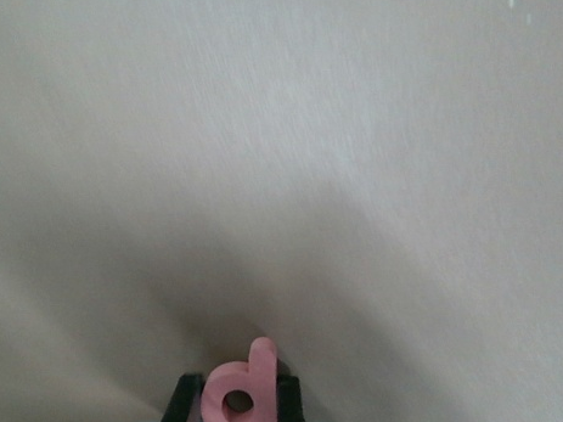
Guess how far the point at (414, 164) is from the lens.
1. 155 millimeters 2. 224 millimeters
1
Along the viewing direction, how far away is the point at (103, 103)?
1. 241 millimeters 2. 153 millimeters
2
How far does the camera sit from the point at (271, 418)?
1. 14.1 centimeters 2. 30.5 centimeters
1
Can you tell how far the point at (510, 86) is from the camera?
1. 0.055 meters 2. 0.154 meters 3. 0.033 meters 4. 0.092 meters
2
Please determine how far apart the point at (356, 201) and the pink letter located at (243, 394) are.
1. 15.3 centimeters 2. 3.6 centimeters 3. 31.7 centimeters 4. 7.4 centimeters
4
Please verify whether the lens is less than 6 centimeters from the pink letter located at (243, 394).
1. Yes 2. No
2
